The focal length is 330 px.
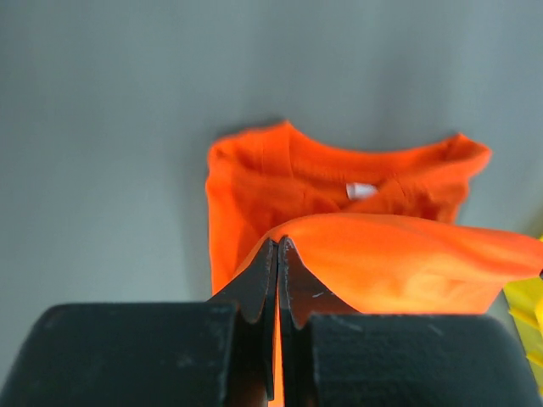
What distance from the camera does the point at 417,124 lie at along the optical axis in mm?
275

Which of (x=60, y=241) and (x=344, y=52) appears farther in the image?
(x=344, y=52)

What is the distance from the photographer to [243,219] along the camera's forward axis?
220 mm

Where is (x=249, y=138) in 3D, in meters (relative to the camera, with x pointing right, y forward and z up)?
(-0.017, 0.214, 0.042)

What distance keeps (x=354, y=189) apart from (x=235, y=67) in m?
0.12

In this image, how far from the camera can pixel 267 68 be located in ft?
0.70

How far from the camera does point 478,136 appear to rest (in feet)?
1.02

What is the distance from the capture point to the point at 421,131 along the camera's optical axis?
0.917 feet

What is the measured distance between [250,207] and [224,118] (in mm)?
60

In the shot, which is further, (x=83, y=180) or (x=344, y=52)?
(x=344, y=52)

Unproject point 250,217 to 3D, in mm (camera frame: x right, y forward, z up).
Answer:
(-17, 222, -9)

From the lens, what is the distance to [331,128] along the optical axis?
0.801 ft

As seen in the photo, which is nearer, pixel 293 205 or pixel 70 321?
pixel 70 321

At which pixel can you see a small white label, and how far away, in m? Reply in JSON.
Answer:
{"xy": [361, 191], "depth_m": 0.258}

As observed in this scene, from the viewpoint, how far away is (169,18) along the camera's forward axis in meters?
0.18

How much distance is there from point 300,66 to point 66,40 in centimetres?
13.5

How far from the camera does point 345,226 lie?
6.57 inches

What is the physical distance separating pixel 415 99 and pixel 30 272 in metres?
0.30
